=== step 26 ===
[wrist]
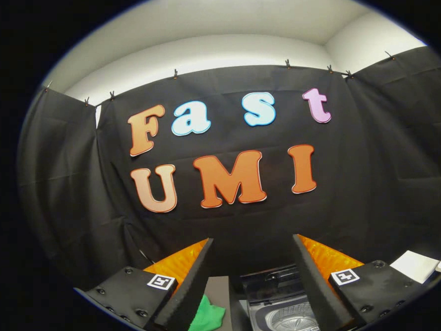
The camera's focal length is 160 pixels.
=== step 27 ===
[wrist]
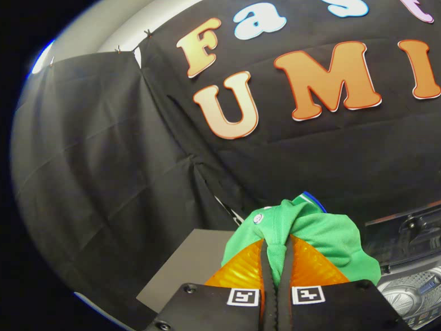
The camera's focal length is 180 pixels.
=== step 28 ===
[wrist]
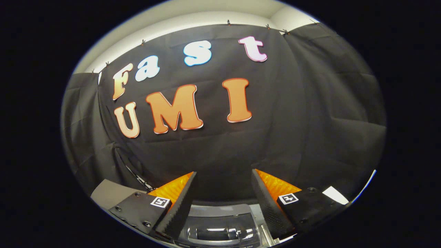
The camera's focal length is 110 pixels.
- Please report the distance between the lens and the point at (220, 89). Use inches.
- The camera is 26.2 in from the point at (220, 89).
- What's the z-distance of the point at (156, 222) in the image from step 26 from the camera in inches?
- Roughly 38.1 in.
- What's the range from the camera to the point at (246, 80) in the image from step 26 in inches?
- 35.8 in.
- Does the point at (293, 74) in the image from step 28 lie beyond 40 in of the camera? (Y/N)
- N
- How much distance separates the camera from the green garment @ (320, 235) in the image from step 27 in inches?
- 4.5 in or so.
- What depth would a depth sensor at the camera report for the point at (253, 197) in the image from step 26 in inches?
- About 34.4 in from the camera.
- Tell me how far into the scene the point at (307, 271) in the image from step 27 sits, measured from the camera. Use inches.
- That's 3.1 in.
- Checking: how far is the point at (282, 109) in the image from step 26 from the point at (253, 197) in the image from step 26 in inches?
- Best guess: 24.7 in.
